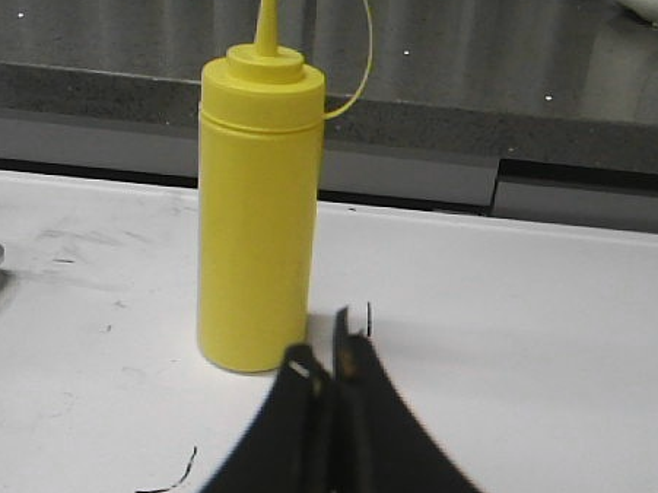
Any idea how far pixel (261, 127) is from pixel (41, 353)?
1) 4 inches
2) 7 inches
2
What distance separates pixel (107, 105) from the camera?
1) 10 inches
2) 22 inches
3) 15 inches
2
How far away from the viewer does pixel (556, 333) sit?
1) 18 inches
2) 38 inches
1
Identify the one closer to the camera: pixel (41, 353) or pixel (261, 127).
1) pixel (261, 127)
2) pixel (41, 353)
1
Going by depth from the camera, is pixel (94, 274) the nearer one relative to pixel (178, 385)?
1) No
2) Yes
1
So how far away from us is pixel (518, 410) in this picture?
1) 9 inches
2) 16 inches
2
What's the spatial distance between pixel (556, 333) and pixel (107, 105)?
1) 15 inches
2) 10 inches
3) 6 inches
1
